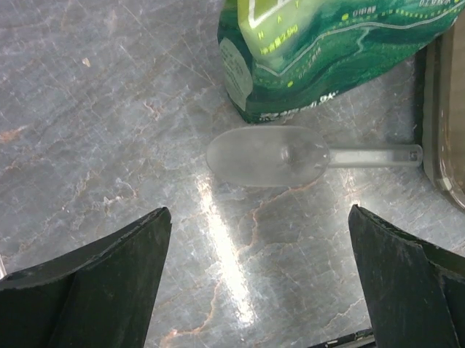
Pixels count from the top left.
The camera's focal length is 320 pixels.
> Is the green pouch lost if only the right half of the frame is kept?
no
> I want a half-size crop that includes the green pouch. Which half do I discard, left or right?
left
